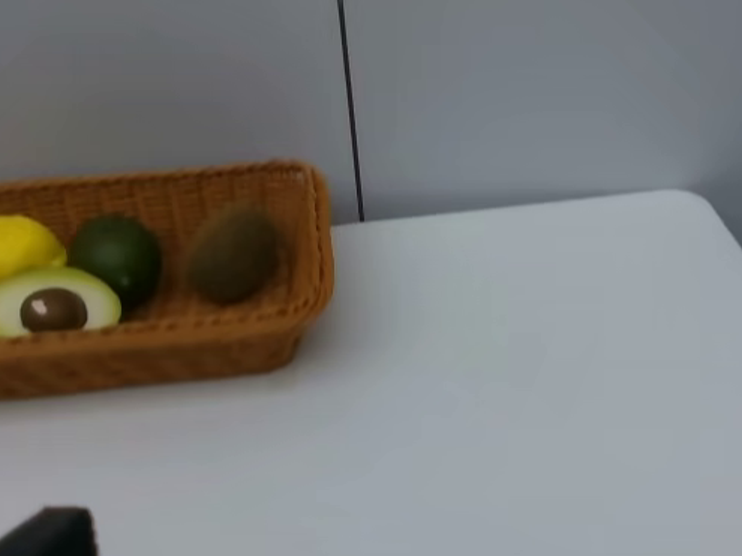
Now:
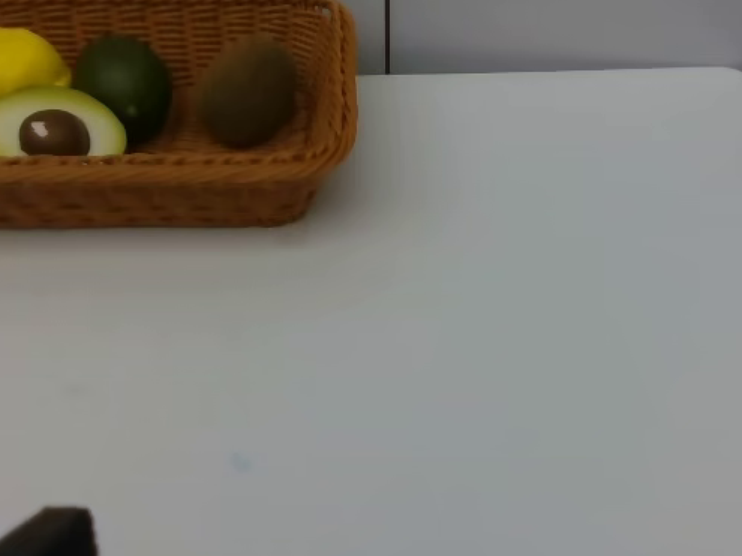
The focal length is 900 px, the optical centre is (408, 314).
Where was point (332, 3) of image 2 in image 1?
[304, 167]
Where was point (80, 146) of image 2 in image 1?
[77, 319]
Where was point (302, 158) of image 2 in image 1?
[285, 311]
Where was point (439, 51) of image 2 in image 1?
[408, 198]
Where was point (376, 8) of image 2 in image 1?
[346, 165]
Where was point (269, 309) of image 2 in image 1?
[263, 455]
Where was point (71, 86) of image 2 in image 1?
[67, 264]
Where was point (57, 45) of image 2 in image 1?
[53, 227]
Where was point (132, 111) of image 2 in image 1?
[126, 282]
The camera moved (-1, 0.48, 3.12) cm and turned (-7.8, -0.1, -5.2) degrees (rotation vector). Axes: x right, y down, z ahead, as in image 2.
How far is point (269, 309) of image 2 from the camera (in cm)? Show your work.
In image 1: (263, 455)
Lens distortion: small
Corrected for the turn = (263, 455) rotated by (7.8, 0.1, 5.2) degrees = (260, 318)
Parallax in x = 260 - 269 = -9 px, too small to triangulate
Estimated depth ≈ 52.0 cm
